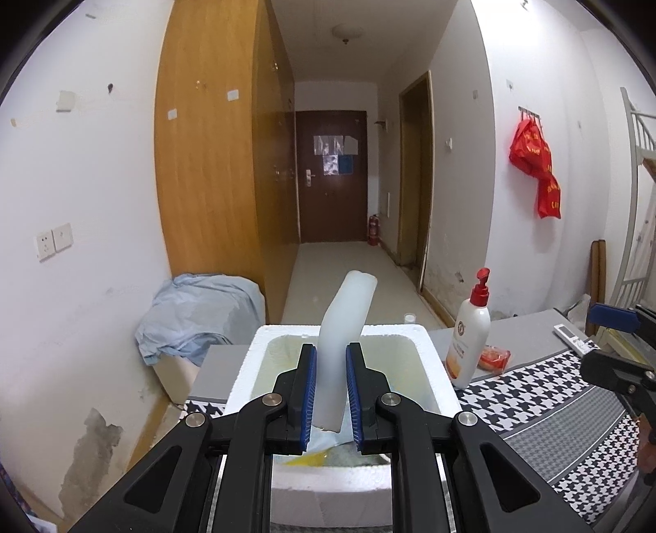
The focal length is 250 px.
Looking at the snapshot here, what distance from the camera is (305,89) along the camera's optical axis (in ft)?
9.400

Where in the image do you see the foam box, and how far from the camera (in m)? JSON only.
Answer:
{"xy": [436, 363], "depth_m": 0.204}

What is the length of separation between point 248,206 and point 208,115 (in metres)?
0.559

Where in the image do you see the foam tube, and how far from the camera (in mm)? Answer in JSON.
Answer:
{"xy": [342, 340], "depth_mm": 129}

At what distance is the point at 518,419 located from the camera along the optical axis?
0.271 meters

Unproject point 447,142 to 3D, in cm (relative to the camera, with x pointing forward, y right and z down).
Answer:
(146.7, 84.9, -102.5)

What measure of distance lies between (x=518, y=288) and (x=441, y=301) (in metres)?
0.650

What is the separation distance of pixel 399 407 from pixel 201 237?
1.405 metres

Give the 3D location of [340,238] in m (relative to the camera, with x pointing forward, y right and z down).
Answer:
(3.862, 0.168, -0.715)

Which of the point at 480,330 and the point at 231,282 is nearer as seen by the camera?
the point at 480,330

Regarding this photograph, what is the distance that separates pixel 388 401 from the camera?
0.249ft

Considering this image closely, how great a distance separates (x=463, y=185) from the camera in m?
1.399

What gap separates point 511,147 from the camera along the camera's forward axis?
93.6 cm

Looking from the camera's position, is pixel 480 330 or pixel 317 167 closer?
pixel 480 330

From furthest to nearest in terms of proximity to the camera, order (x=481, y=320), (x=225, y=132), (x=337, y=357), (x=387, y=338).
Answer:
(x=225, y=132) > (x=481, y=320) > (x=387, y=338) > (x=337, y=357)

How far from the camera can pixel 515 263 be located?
4.169ft

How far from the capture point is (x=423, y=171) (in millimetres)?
2201

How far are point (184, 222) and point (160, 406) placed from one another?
3.363ft

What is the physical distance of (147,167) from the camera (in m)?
0.971
